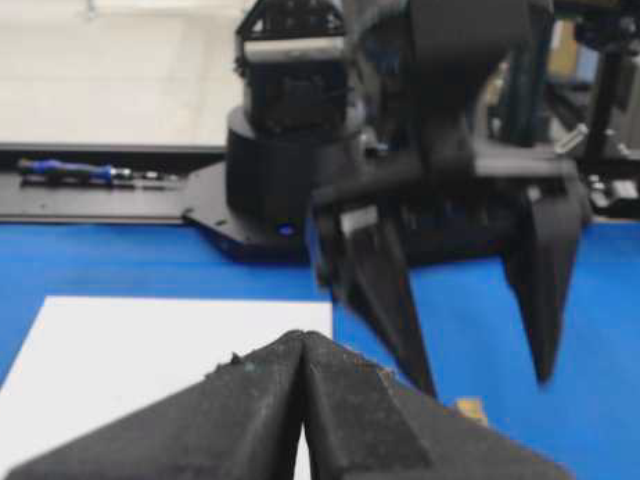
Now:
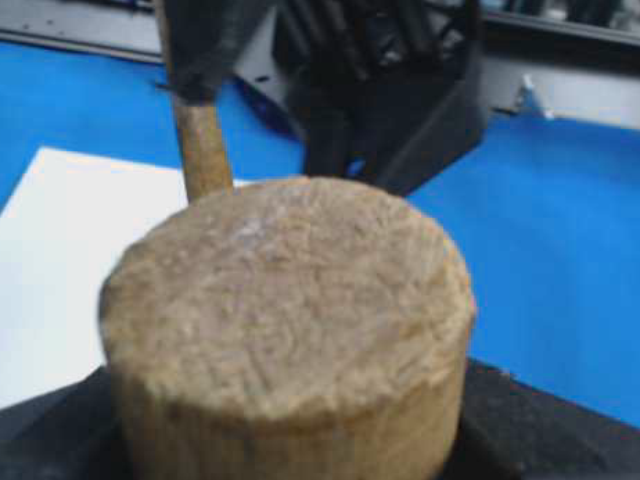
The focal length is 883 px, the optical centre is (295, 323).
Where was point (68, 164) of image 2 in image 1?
[70, 306]
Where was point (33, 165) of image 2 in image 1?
[43, 310]
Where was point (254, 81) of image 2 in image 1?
[214, 225]
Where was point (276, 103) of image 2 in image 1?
[235, 240]
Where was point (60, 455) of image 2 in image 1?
on the gripper
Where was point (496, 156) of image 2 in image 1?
hidden
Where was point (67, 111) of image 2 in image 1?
[64, 268]
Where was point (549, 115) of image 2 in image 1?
hidden
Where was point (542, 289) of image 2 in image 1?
[466, 349]
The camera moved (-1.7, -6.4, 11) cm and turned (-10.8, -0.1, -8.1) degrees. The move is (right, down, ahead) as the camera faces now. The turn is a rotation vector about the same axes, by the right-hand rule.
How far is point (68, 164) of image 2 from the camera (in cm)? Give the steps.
Same point in image 1: (70, 306)
Lens distortion: small
Without the rotation = (70, 306) rotated by (10.8, 0.1, 8.1) degrees = (83, 105)
Disparity in y = 105 - 164 = -59 px
Pixels from centre = 105 - 323 = -218 px
Depth = (focal length * move down - pixels from centre * move ahead) / disparity = (883 * (-6.4) - (-218) * 11) / (-59) = (-5651.2 - (-2398)) / (-59) = -3253.2 / (-59) = 55.1 cm
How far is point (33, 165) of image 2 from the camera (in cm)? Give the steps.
Same point in image 1: (43, 310)
Lens distortion: small
Without the rotation = (43, 310) rotated by (10.8, 0.1, 8.1) degrees = (55, 105)
Disparity in y = 105 - 165 = -60 px
Pixels from centre = 105 - 323 = -218 px
Depth = (focal length * move down - pixels from centre * move ahead) / disparity = (883 * (-6.4) - (-218) * 11) / (-60) = (-5651.2 - (-2398)) / (-60) = -3253.2 / (-60) = 54.2 cm
